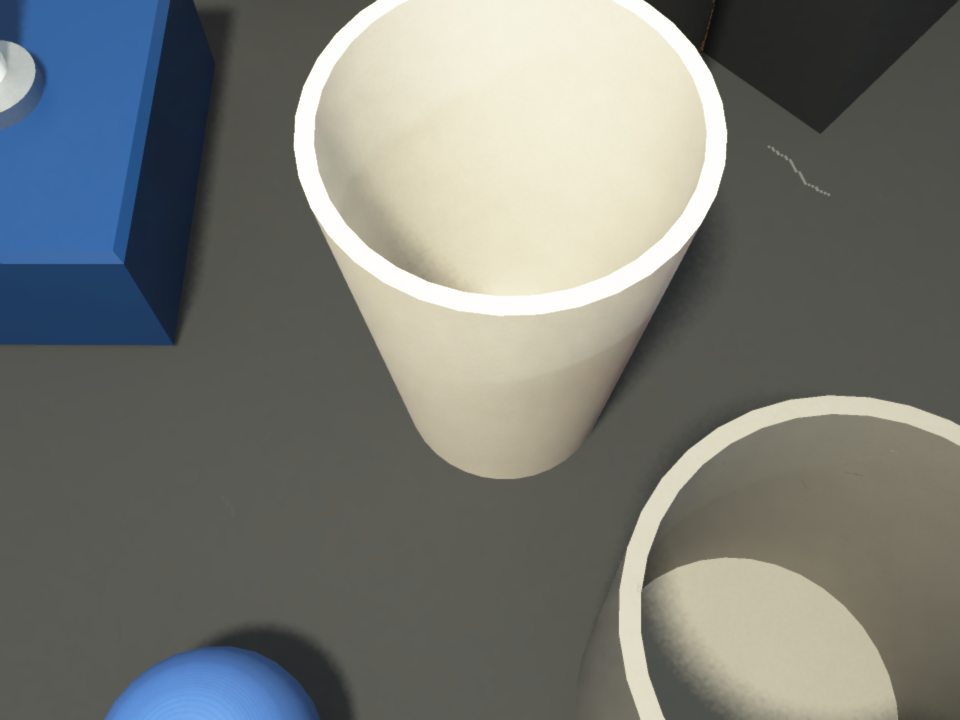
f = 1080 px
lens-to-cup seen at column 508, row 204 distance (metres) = 0.23
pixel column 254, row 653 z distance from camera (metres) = 0.21
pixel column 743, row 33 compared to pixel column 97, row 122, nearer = pixel column 97, row 122
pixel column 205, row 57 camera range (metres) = 0.29
